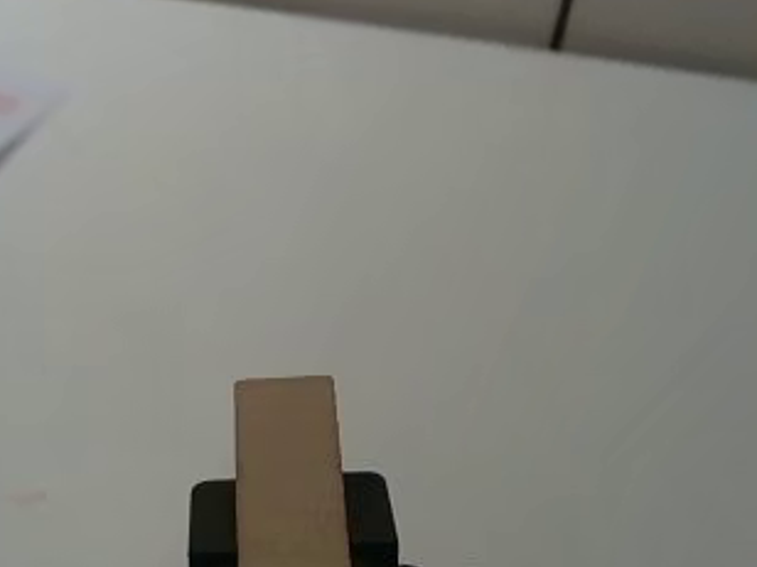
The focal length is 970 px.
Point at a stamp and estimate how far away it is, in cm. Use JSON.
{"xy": [288, 494], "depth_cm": 15.6}
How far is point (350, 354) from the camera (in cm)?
28.0
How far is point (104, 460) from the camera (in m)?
0.254
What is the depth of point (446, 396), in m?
0.270
